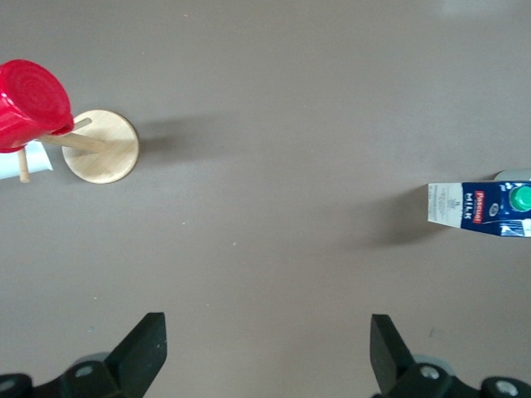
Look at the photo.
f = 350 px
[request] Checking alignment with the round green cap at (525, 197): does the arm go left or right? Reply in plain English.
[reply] Confirmed: right.
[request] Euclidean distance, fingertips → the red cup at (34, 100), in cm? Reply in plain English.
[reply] roughly 31.2 cm
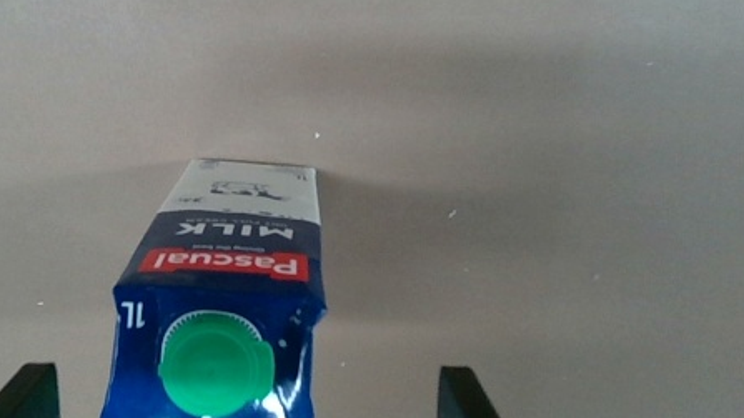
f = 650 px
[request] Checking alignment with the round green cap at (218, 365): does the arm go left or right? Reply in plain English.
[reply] Confirmed: left.
